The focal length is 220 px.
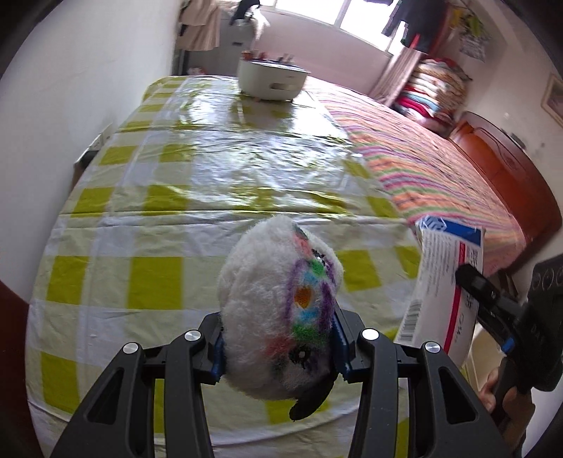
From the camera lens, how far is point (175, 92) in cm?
47.0

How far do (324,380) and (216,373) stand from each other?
46 millimetres

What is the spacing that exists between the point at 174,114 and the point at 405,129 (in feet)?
3.663

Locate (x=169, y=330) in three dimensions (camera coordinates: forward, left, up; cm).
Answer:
(15.3, 9.5, -7.8)

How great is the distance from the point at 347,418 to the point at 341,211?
0.874 ft

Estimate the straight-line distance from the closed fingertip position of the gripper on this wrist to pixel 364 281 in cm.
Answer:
14.9

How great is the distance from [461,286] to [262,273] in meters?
0.207

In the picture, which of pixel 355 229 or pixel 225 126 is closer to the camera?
pixel 355 229

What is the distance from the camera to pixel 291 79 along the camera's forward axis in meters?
0.498

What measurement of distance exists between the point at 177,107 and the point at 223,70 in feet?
5.347

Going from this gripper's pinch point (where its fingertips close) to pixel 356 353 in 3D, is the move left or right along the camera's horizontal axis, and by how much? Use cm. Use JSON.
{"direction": "right", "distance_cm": 2.8}

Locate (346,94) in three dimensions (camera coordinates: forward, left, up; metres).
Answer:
(1.007, -0.378, 0.839)

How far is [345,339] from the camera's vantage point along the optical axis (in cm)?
7.6

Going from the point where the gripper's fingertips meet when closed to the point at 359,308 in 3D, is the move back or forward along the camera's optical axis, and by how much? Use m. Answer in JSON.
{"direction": "forward", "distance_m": 0.086}

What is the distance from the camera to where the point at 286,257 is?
3.46 inches

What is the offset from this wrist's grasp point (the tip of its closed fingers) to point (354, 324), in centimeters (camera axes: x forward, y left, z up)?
(-4.5, -3.2, -0.2)

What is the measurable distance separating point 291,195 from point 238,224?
97 millimetres

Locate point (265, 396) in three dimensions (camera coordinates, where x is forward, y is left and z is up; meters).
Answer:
(0.073, 0.007, -0.066)

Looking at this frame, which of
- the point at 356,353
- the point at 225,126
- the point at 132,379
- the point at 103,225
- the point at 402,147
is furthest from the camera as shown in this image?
the point at 402,147

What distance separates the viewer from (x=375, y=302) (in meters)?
0.227

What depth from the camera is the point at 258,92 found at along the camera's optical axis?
0.504m

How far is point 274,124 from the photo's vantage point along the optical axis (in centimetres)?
44.4

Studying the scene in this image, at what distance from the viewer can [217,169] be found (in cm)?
29.4

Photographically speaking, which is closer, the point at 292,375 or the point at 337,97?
the point at 292,375

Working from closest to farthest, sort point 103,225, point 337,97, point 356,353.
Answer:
point 356,353 → point 103,225 → point 337,97

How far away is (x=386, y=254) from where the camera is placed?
11.03 inches

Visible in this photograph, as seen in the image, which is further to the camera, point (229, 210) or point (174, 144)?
point (174, 144)
